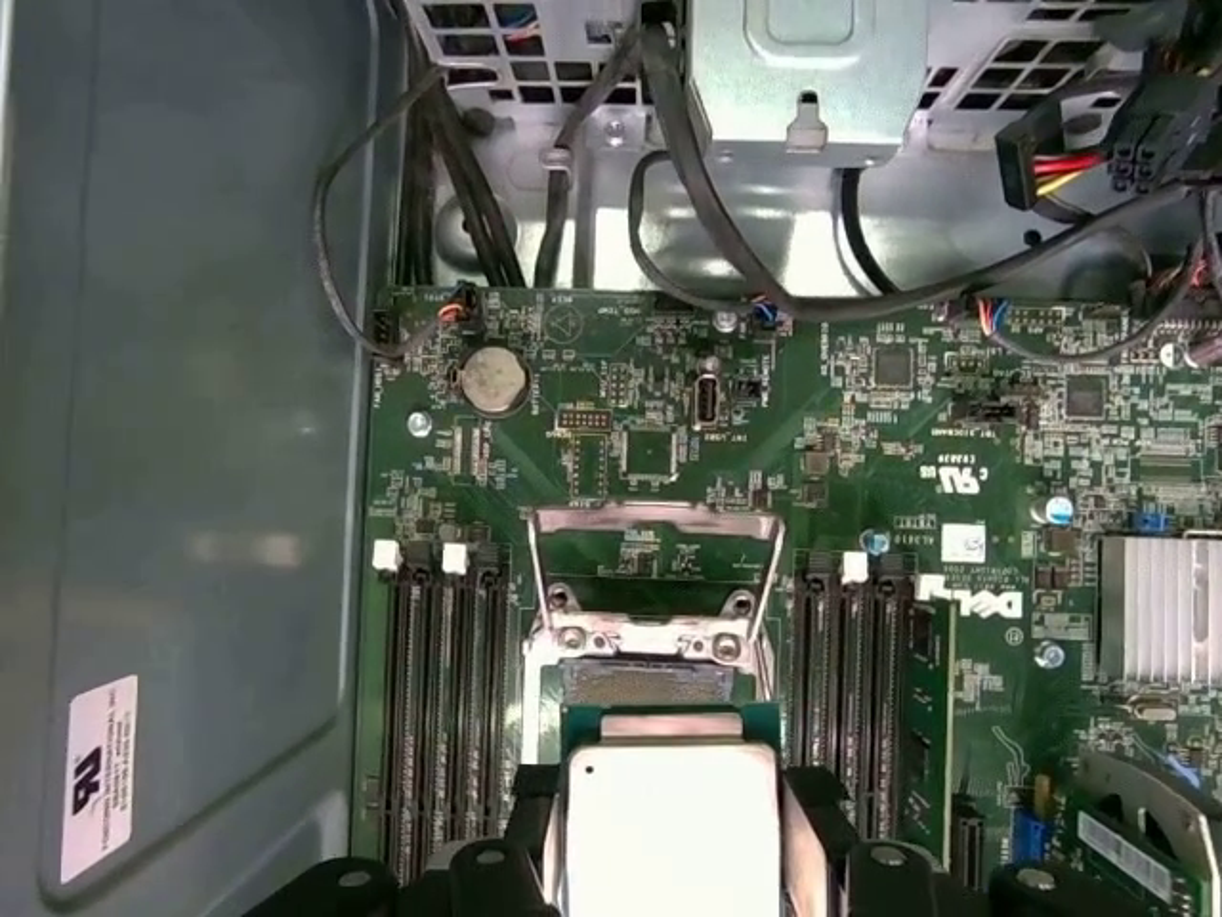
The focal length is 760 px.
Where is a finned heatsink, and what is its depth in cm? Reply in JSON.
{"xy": [1159, 612], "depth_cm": 21.7}
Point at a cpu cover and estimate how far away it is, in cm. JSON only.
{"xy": [653, 558], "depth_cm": 23.3}
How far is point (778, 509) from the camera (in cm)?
23.2
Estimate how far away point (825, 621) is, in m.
0.23
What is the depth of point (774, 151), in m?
0.16
